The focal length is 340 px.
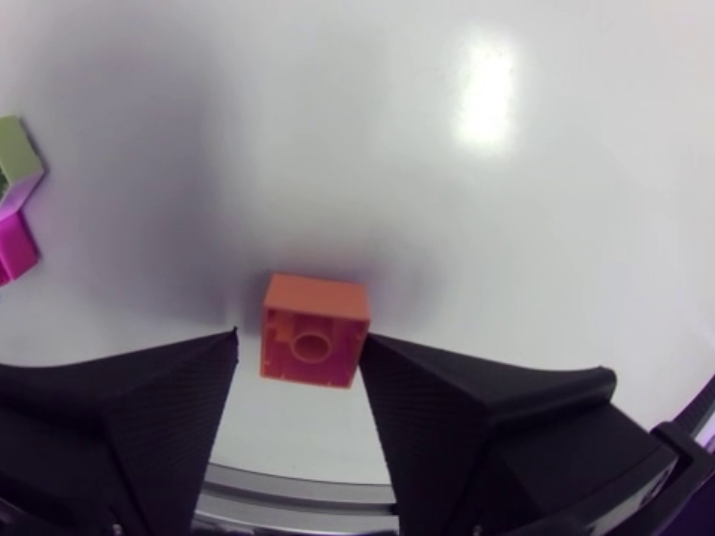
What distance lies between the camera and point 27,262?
9.6 cm

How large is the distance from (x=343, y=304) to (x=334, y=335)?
0.036 feet

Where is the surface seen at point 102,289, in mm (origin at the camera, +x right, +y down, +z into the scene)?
(-108, 11, 115)

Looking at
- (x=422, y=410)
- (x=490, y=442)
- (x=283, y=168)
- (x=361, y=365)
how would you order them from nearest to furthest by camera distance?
(x=490, y=442) → (x=422, y=410) → (x=283, y=168) → (x=361, y=365)

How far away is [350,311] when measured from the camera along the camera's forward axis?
112mm

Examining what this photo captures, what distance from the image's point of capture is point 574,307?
132mm

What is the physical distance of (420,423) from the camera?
77 mm

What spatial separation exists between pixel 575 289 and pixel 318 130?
124mm

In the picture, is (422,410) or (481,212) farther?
(481,212)

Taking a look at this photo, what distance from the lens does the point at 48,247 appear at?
0.10m

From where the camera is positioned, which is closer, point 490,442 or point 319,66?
point 490,442

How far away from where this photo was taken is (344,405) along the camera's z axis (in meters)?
0.15

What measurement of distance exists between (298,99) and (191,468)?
4.45 inches

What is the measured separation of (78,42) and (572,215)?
19.2 centimetres

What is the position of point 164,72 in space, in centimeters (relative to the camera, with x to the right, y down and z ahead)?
(-5.7, -6.1, 7.9)

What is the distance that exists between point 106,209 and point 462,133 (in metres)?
0.13

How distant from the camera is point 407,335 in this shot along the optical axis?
13.1 cm

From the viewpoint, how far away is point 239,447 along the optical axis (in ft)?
0.56

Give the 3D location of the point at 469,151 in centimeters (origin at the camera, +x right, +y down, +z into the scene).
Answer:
(3.6, -3.6, 9.8)

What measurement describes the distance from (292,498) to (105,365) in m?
0.17

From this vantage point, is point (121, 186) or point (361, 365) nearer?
point (121, 186)

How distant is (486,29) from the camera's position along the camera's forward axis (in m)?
0.08

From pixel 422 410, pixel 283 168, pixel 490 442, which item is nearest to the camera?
pixel 490 442
